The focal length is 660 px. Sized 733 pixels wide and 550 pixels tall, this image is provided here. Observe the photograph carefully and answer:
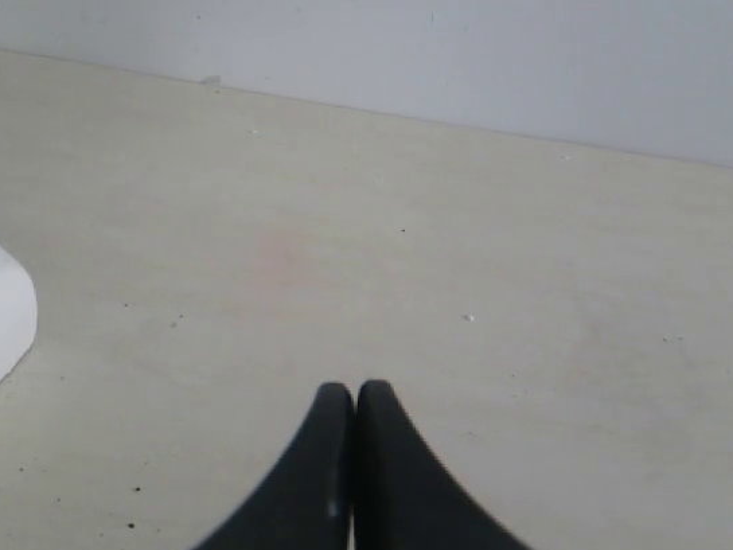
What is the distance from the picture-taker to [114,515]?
0.930ft

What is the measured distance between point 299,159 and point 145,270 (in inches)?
7.67

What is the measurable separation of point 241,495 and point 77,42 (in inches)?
21.65

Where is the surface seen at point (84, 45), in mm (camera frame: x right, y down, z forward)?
(-286, -233, 668)

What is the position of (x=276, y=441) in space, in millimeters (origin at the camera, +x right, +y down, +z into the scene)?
(-44, 80, 324)

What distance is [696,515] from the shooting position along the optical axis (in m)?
0.318

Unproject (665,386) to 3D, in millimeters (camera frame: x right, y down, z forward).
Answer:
(171, 64, 388)

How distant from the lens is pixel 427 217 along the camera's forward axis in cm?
51.2

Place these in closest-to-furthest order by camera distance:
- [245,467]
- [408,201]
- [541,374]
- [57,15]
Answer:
[245,467] < [541,374] < [408,201] < [57,15]

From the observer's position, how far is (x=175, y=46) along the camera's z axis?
65.4 cm

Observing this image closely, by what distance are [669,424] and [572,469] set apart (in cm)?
7.2

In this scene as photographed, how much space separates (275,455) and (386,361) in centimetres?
8.9

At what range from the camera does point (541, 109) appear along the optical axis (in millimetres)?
638

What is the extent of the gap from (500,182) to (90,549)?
42.5 cm

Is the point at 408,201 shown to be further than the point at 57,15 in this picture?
No

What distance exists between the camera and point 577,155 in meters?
0.641

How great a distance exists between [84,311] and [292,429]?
147 millimetres

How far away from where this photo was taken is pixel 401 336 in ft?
1.300

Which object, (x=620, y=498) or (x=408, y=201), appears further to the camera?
(x=408, y=201)

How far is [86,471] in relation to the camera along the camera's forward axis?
299 millimetres

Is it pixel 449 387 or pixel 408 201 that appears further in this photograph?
pixel 408 201

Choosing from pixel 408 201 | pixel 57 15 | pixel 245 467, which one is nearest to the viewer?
pixel 245 467

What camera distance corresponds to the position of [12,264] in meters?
0.329
